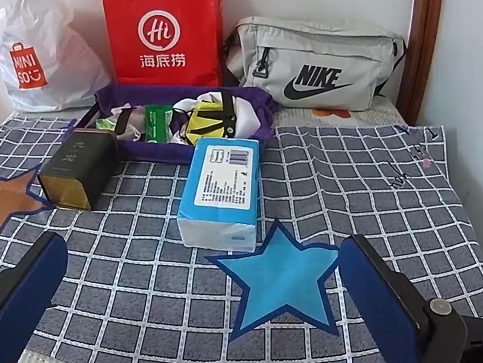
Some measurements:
Query: Which sits further from the lens, the Miniso plastic bag seen at column 49, row 68 or the blue tissue pack seen at column 218, row 208?
Result: the Miniso plastic bag
Query: Check whether the width of the blue tissue pack seen at column 218, row 208 is under 0.2 m.
Result: yes
Query: Depth reading at the purple fabric basket seen at column 116, row 94? (Unit: meters) Round it.
Result: 0.69 m
